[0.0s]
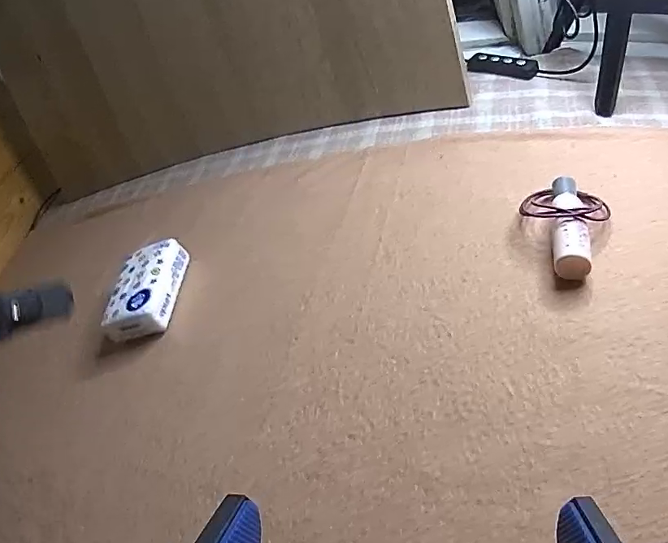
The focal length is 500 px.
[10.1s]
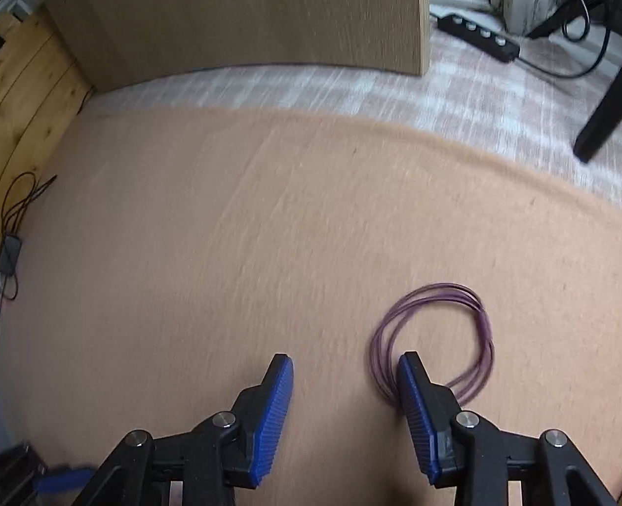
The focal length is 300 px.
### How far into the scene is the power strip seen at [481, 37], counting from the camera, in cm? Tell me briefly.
Approximately 16.3 centimetres.

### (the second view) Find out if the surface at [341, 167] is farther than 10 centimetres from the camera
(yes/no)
Yes

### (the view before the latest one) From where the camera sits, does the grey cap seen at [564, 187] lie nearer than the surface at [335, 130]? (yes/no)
Yes

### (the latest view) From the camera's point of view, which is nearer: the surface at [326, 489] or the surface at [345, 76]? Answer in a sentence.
The surface at [326, 489] is closest.

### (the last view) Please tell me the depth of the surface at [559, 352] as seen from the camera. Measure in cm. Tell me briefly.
Depth: 9.4 centimetres.

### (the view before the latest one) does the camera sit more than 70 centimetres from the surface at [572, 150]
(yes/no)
No

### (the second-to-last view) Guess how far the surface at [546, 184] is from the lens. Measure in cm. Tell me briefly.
About 31.5 centimetres.

